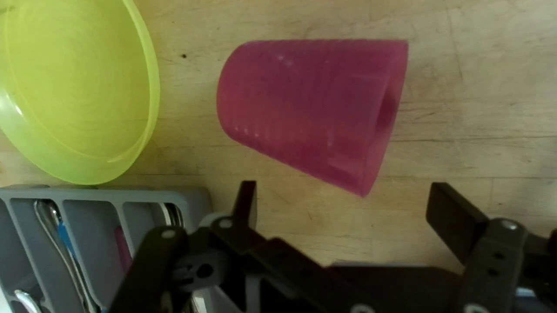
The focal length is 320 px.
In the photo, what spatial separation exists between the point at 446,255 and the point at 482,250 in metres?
0.127

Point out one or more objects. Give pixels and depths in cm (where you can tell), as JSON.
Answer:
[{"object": "yellow-green bowl", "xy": [78, 87], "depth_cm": 26.4}, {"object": "purple cup", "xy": [305, 104]}]

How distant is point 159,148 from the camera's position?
10.16 inches

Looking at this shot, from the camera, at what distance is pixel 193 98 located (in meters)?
0.232

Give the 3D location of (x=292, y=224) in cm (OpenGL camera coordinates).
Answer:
(0.9, -5.0, -23.8)

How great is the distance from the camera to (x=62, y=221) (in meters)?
0.266

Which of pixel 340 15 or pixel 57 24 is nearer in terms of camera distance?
pixel 340 15

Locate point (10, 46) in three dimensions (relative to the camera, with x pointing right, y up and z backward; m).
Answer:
(-0.233, 0.096, -0.275)

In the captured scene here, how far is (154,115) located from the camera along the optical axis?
0.232 meters

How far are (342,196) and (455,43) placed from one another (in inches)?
4.37

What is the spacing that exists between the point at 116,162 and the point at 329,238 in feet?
0.600

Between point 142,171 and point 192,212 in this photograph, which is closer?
point 192,212

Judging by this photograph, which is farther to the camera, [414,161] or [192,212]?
[192,212]

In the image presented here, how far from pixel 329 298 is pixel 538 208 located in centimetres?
17.1

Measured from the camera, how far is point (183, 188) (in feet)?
0.798

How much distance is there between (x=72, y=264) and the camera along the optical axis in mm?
310

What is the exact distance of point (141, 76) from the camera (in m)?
0.240

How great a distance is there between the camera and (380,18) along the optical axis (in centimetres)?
17.5
